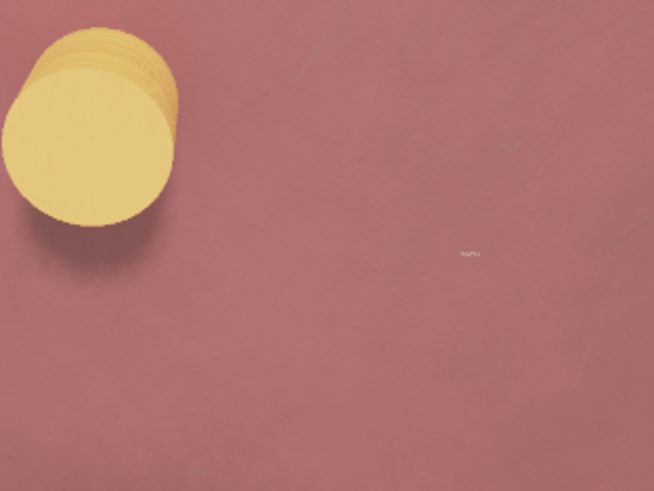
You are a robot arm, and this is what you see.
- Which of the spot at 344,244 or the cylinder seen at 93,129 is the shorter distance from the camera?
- The cylinder seen at 93,129.
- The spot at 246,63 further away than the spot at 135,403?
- No.
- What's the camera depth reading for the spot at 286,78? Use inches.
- 7.7 inches.
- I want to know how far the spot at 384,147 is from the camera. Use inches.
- 8.1 inches.
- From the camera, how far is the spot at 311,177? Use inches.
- 8.1 inches.
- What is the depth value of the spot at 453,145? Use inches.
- 8.1 inches.
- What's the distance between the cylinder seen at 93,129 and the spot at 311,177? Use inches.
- 2.2 inches.
